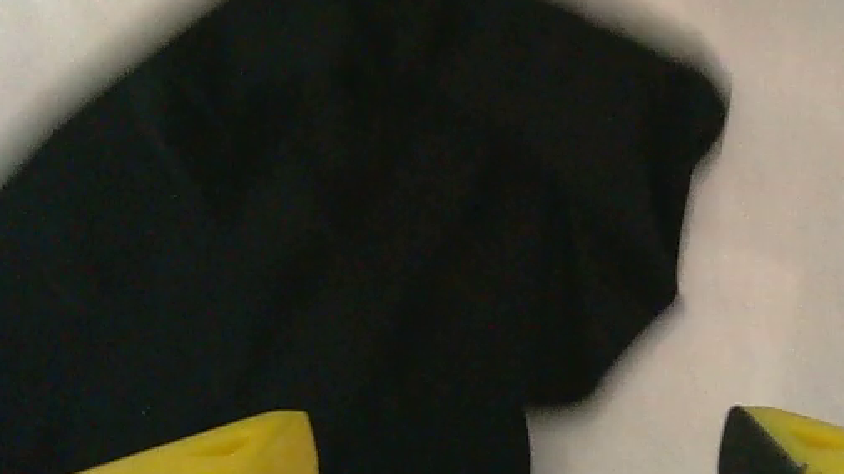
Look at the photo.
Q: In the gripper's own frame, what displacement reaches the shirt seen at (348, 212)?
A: 6.0 cm left / 3.8 cm down / 14.3 cm forward
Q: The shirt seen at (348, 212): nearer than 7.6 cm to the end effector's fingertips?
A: no
